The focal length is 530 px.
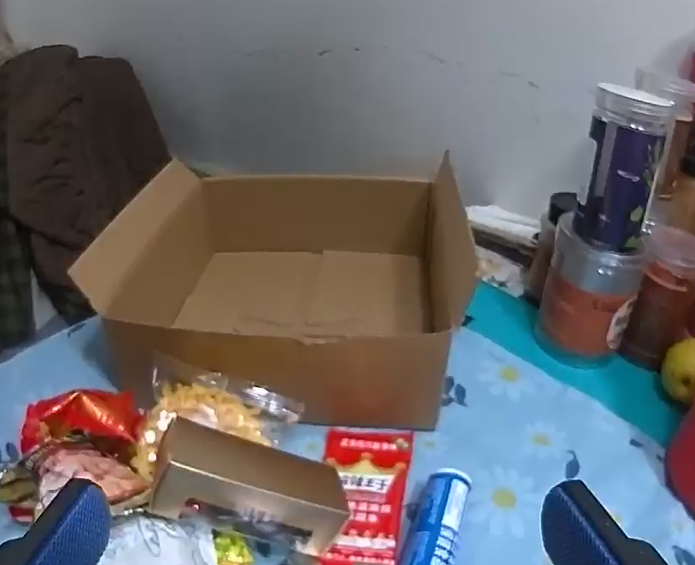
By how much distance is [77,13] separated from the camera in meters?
1.309

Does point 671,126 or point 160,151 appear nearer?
point 671,126

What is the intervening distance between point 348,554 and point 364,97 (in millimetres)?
633

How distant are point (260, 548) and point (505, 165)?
1.709ft

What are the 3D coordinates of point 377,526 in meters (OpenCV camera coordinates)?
(0.018, 0.140, 0.281)

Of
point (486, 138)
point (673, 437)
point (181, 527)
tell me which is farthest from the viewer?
point (486, 138)

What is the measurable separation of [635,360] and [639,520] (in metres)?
0.175

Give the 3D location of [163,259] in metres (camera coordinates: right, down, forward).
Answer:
(-0.157, -0.021, 0.431)

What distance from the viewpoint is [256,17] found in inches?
32.21

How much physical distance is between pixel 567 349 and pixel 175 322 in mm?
341

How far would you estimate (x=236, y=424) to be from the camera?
31.6 centimetres

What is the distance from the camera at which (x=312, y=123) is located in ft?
2.737

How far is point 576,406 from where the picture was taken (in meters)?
0.366

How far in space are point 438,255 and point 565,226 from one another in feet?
0.352

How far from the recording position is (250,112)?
93.0 centimetres

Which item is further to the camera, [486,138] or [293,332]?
[486,138]

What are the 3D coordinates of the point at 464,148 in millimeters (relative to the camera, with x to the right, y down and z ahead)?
(151, -174, 655)

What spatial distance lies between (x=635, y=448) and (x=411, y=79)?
532 millimetres

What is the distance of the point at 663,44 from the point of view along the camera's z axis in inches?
16.69

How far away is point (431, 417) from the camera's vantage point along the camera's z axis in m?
0.348

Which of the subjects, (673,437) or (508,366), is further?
(508,366)

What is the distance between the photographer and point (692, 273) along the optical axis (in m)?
0.365

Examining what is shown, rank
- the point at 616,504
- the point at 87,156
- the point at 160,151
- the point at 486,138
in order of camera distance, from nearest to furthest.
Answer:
1. the point at 616,504
2. the point at 486,138
3. the point at 87,156
4. the point at 160,151
